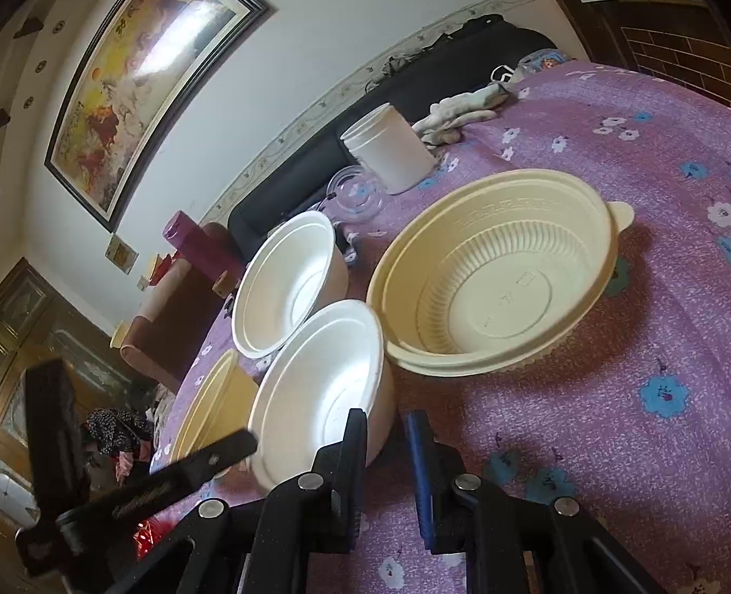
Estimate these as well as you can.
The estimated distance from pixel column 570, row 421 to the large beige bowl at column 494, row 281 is 0.108 m.
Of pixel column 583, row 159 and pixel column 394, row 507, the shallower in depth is pixel column 394, row 507.
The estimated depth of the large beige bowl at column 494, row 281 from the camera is 0.202 m.
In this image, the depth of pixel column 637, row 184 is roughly 0.155 m.
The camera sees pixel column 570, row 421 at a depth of 0.116 m.
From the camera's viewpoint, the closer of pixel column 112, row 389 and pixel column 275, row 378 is pixel column 275, row 378.
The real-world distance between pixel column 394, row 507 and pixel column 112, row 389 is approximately 3.530 m.
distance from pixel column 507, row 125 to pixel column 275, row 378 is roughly 0.376 m
